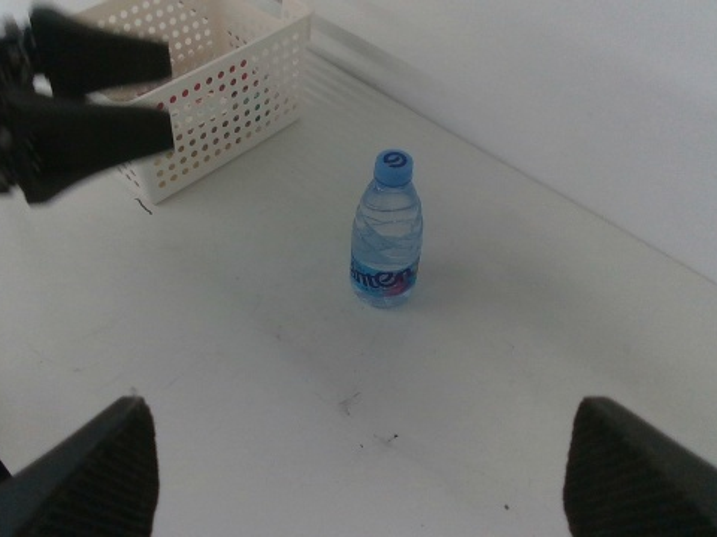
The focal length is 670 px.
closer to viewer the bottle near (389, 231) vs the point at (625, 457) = The point at (625, 457).
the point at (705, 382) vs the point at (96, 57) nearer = The point at (96, 57).
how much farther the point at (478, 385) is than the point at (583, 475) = 50.9 centimeters.
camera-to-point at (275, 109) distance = 79.3 centimeters.
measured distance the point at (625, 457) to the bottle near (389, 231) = 48.8 centimeters.
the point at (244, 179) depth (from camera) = 77.7 centimeters.
